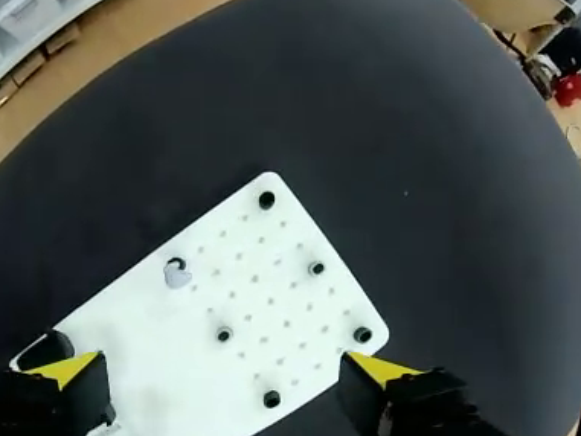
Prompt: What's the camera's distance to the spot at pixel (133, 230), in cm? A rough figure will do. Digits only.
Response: 23

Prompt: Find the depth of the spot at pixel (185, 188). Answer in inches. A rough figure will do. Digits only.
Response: 9

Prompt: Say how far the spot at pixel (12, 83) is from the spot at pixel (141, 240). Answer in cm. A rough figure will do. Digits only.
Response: 154

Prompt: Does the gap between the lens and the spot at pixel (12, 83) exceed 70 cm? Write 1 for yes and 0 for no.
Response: 1

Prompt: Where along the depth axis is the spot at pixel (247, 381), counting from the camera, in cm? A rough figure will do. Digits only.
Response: 21

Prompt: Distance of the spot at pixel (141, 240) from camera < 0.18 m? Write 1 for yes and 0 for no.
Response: 0

